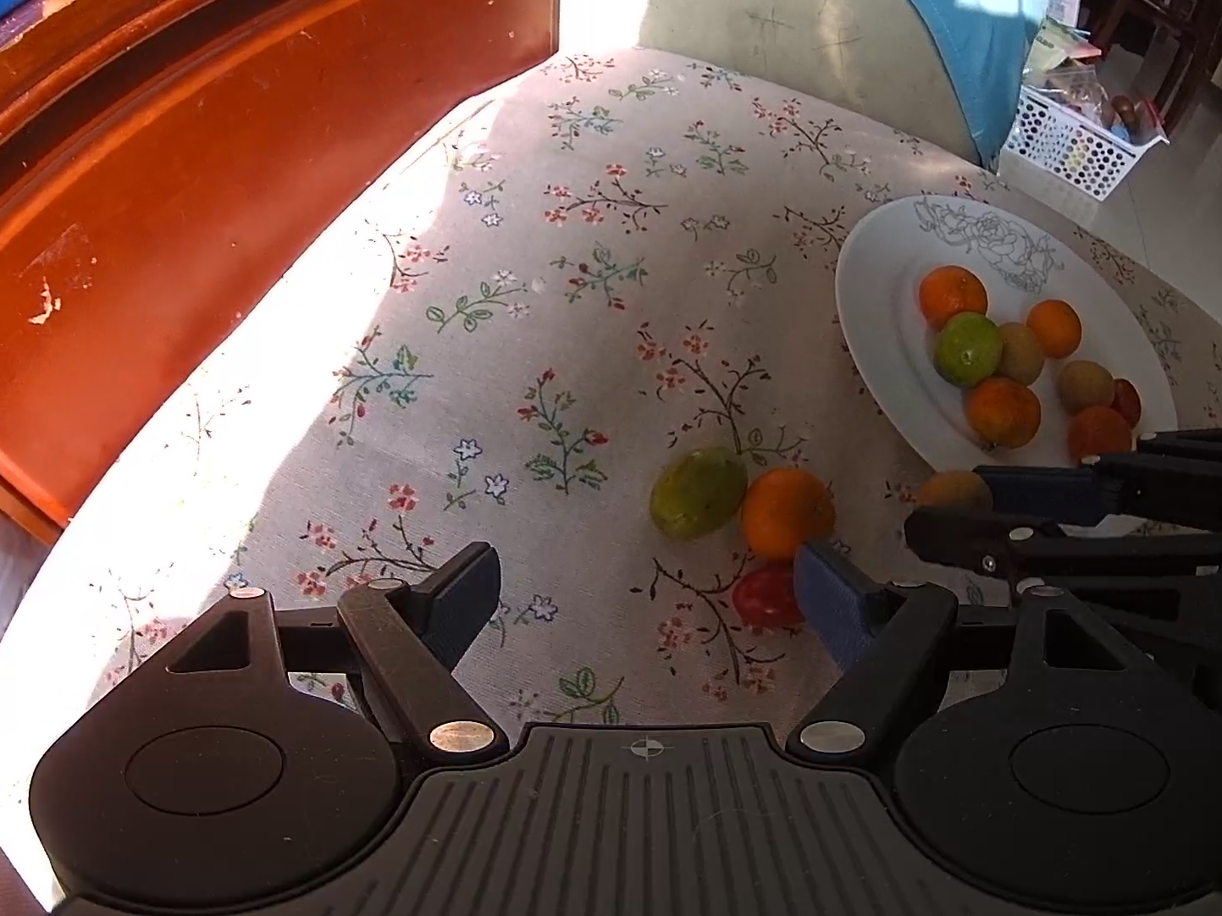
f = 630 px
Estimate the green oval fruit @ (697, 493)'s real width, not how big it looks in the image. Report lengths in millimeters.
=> 35 millimeters
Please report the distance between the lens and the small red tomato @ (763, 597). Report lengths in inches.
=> 7 inches
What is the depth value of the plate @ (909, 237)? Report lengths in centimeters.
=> 29 centimeters
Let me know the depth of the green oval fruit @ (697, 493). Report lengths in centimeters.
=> 20 centimeters
